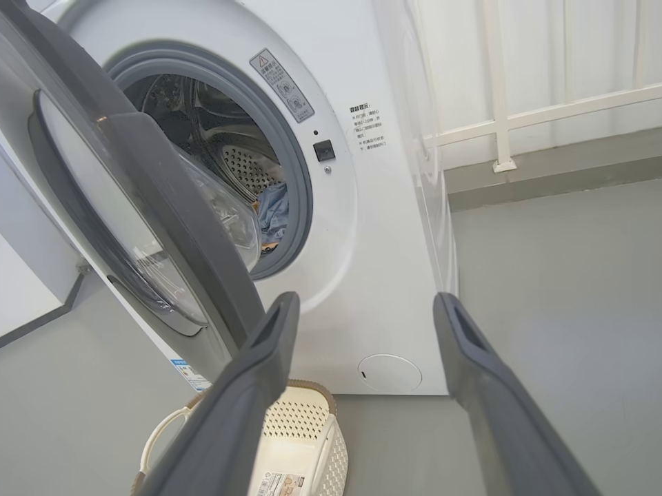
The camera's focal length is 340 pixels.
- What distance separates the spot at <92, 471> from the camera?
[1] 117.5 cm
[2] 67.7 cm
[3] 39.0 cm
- [2] 67.7 cm
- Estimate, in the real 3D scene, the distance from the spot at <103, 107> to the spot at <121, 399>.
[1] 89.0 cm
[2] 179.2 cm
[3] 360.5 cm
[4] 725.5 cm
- [1] 89.0 cm
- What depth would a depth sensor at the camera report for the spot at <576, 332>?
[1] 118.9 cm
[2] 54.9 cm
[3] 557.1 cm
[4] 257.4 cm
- [2] 54.9 cm
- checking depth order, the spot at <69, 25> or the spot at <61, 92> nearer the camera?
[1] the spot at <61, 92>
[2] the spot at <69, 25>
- [1] the spot at <61, 92>
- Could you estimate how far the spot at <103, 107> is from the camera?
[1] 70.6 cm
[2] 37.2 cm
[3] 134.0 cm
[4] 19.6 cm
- [4] 19.6 cm
